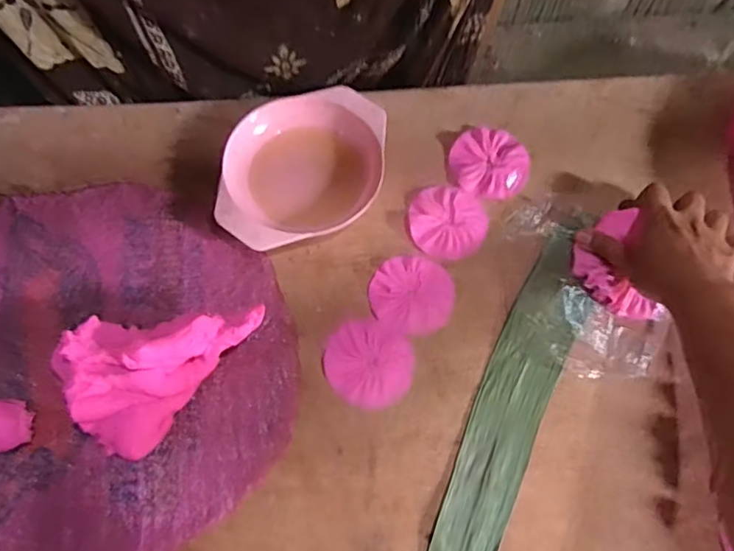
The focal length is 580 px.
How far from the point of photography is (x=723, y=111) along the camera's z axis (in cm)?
62.7

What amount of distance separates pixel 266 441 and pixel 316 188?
0.792 ft

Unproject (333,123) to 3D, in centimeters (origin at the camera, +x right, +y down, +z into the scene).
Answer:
(-3.3, -14.5, 56.0)

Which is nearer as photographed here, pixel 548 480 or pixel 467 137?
pixel 548 480

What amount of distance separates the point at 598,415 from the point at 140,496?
0.38 m

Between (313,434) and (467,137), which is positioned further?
(467,137)

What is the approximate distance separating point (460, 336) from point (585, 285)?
12.6 centimetres

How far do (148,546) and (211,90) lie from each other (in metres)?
0.43

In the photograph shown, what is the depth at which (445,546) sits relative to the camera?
0.45 metres

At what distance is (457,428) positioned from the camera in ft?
1.59

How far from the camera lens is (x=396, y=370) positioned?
499 mm

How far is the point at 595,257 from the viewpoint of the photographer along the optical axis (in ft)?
1.83

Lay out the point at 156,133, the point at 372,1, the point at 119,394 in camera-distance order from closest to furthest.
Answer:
the point at 119,394 → the point at 372,1 → the point at 156,133

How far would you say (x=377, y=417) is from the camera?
1.582 feet

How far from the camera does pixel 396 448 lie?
1.556ft

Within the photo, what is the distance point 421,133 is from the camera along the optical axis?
594 millimetres

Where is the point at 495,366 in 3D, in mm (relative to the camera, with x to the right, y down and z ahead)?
(111, 80, 511)

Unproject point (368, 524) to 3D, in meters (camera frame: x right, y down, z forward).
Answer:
(0.001, 0.196, 0.451)

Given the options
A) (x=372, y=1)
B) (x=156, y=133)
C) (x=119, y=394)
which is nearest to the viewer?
(x=119, y=394)

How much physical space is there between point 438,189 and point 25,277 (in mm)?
391

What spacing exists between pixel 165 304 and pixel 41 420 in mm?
136

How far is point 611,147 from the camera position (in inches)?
24.16
